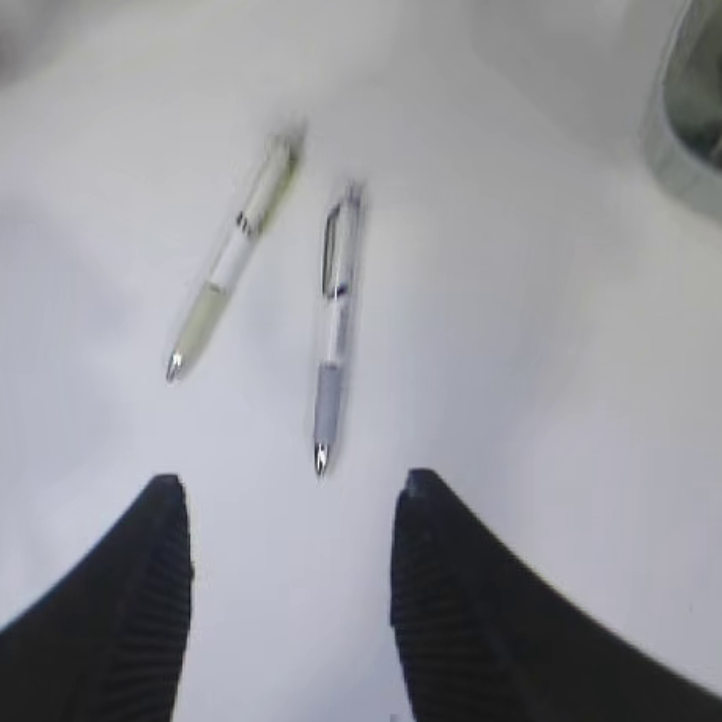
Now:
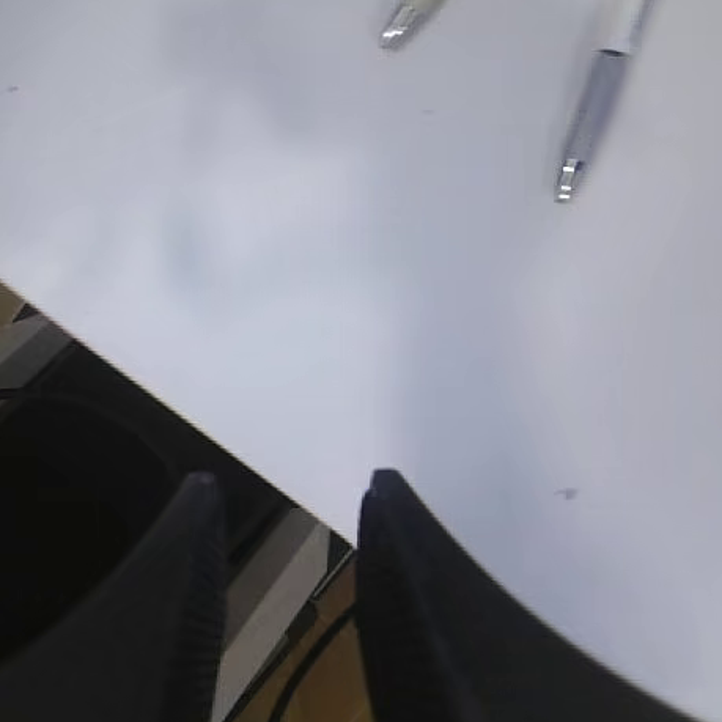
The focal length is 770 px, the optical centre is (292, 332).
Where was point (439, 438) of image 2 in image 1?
[267, 691]
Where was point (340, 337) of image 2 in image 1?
hidden
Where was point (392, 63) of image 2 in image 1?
[177, 392]
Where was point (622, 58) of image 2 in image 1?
[338, 372]
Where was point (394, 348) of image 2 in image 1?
[218, 616]
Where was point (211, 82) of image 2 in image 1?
[55, 421]
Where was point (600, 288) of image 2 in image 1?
[366, 545]
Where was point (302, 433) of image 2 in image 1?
hidden
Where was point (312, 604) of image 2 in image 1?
out of view
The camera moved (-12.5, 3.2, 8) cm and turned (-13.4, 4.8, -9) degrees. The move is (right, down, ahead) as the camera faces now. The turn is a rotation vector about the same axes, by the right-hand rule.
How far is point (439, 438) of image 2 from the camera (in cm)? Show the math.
Match in image 1: (267, 691)
Lens distortion: small
Corrected for the turn = (267, 691) rotated by (13.4, -4.8, 9) degrees = (168, 480)
Disparity in x = 168 − 439 = -271 px
Pixels from centre = 168 − 292 = -124 px
Depth = (focal length × move right − pixels from centre × move ahead) / disparity = (770 × (-12.5) − (-124) × 8) / (-271) = (-9625 − (-992)) / (-271) = -8633 / (-271) = 31.9 cm
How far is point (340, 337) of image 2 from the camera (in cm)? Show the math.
Match in image 1: hidden, so can't triangulate
Estimated depth ≈ 32.0 cm
